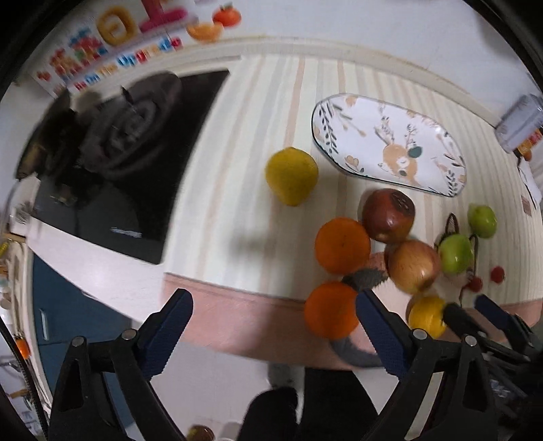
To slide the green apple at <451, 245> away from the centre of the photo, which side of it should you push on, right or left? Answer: left
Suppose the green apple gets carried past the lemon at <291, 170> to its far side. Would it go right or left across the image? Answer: left
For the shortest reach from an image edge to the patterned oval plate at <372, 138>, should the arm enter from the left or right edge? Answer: right
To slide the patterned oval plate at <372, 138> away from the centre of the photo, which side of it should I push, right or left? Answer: left
